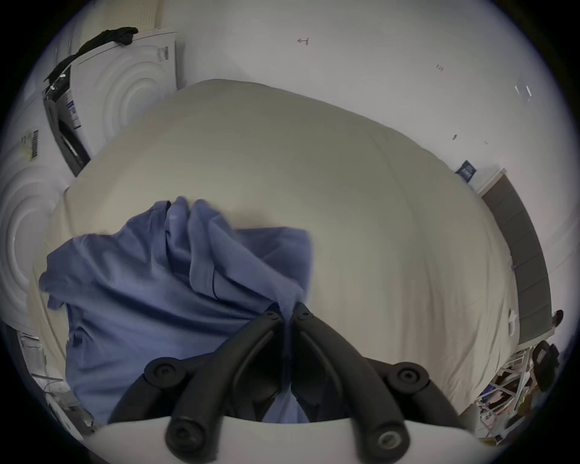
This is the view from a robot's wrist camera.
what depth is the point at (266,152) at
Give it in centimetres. Roughly 33.3 centimetres.
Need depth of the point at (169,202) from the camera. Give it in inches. About 8.6 inches.
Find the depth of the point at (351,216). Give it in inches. 11.8 inches or so.
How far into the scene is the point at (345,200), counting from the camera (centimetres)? Its depth is about 31.6 centimetres.
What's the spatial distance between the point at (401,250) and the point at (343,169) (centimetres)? Estimated: 22.2 centimetres.
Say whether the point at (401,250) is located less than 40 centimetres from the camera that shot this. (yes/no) Yes.
